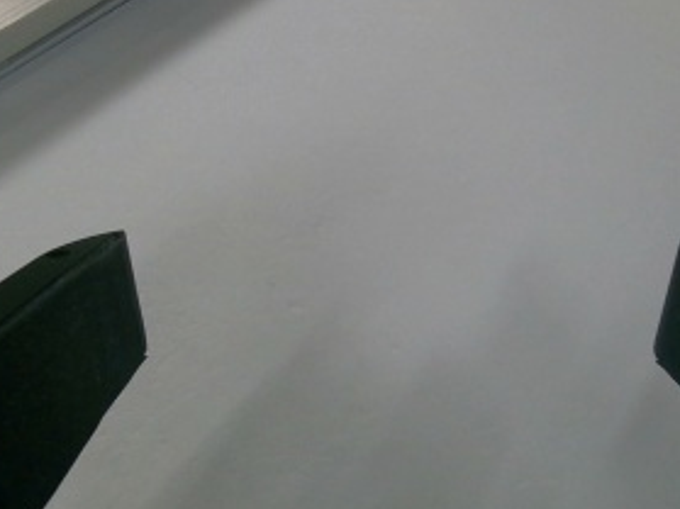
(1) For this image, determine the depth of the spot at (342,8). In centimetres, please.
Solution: 20.3 cm.
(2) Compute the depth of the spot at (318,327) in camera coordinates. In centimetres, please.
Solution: 13.7 cm.
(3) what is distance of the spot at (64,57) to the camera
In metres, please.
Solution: 0.200 m.
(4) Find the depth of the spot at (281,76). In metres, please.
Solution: 0.186 m.
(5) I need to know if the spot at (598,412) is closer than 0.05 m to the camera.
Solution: No.
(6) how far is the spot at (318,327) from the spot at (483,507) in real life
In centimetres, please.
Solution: 5.7 cm.
